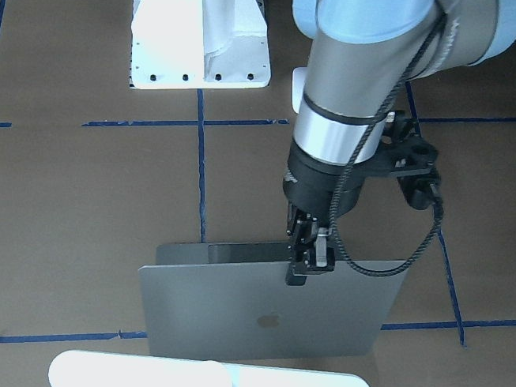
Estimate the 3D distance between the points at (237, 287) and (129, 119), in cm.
51.7
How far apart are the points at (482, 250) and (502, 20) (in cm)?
54.3
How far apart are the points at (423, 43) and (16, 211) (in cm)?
71.9
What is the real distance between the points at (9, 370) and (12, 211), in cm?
27.0
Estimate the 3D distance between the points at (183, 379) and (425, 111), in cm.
78.9
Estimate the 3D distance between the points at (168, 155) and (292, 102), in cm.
25.3
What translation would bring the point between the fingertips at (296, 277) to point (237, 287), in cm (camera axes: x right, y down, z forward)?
-6.8, 1.1, -0.3
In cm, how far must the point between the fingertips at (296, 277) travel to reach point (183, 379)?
21.1
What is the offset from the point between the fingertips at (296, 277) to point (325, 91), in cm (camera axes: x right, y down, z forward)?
0.2, -14.8, -20.3
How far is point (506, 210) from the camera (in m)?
0.954
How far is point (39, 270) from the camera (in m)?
0.867
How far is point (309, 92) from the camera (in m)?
0.439
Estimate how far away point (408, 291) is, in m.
0.880
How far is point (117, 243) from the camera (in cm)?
88.9
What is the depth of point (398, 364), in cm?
82.7
